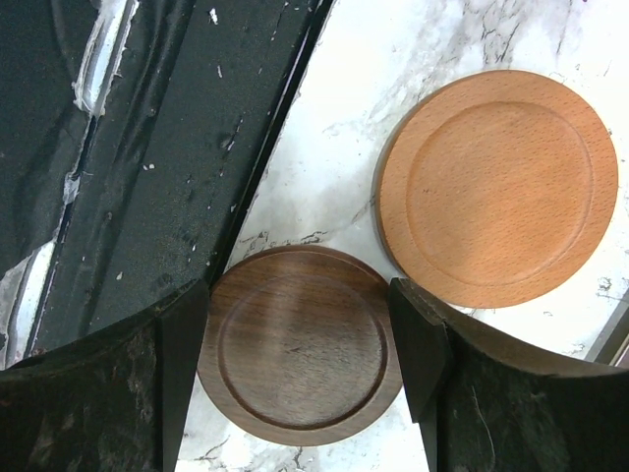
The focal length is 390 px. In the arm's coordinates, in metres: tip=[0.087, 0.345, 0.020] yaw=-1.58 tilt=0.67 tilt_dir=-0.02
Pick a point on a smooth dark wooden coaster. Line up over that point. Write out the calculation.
Smooth dark wooden coaster: at (298, 361)
Going straight down, the gripper lands at: (298, 282)
Offset right in the picture ~ -0.001 m
Offset up in the picture ~ -0.035 m
Picture right, in the arm's axes = (cos(yaw), sin(yaw)) = (cos(-1.58), sin(-1.58)) = (-0.009, -1.000)
Picture up, in the arm's axes = (-sin(yaw), cos(yaw)) = (1.000, -0.009)
Move = offset right * picture right + offset up * picture up = -0.001 * (-0.009, -1.000) + (-0.035) * (1.000, -0.009) = (-0.035, 0.001) m
Goal = tip + move = (0.087, 0.345) + (-0.035, 0.001) = (0.052, 0.346) m
Length of the move = sqrt((-0.035)**2 + 0.001**2) = 0.035 m
Already lined up (within 0.02 m)? 0.035 >= 0.02, so no
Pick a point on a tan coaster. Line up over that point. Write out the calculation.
Tan coaster: at (498, 182)
Going straight down, the gripper lands at: (298, 282)
Offset right in the picture ~ 0.076 m
Offset up in the picture ~ 0.039 m
Picture right, in the arm's axes = (cos(yaw), sin(yaw)) = (cos(-1.58), sin(-1.58)) = (-0.009, -1.000)
Picture up, in the arm's axes = (-sin(yaw), cos(yaw)) = (1.000, -0.009)
Move = offset right * picture right + offset up * picture up = 0.076 * (-0.009, -1.000) + 0.039 * (1.000, -0.009) = (0.038, -0.076) m
Goal = tip + move = (0.087, 0.345) + (0.038, -0.076) = (0.125, 0.269) m
Length of the move = sqrt(0.038**2 + (-0.076)**2) = 0.085 m
Already lined up (within 0.02 m)? 0.085 >= 0.02, so no
